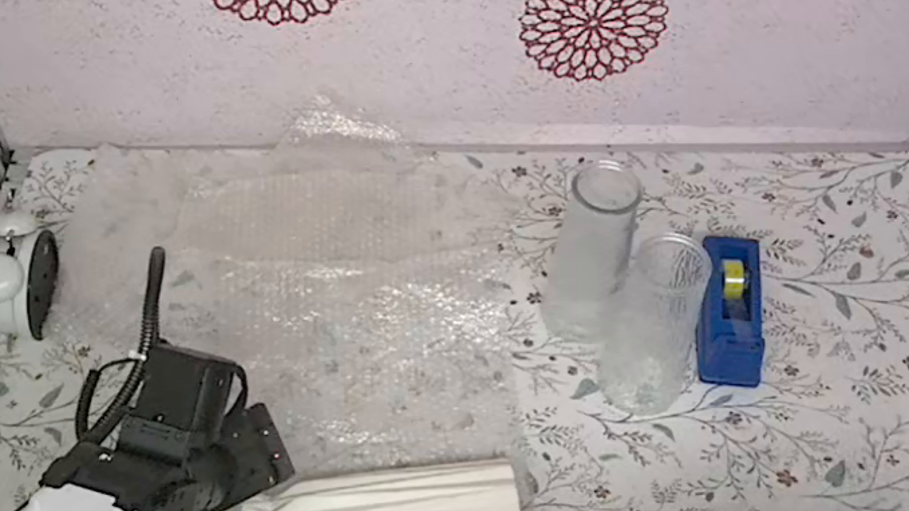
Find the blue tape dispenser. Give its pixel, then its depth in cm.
(730, 344), 98.1 cm
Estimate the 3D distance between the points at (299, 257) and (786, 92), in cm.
63.0
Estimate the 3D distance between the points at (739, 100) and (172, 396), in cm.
84.6
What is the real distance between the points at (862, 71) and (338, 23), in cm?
63.3
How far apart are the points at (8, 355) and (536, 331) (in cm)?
56.0
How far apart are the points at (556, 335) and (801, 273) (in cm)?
30.1
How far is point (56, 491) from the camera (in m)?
0.598
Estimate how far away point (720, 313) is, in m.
1.021
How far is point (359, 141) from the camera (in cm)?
122.7
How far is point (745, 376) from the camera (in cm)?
101.1
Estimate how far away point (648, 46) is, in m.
1.176
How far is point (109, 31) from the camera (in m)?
1.142
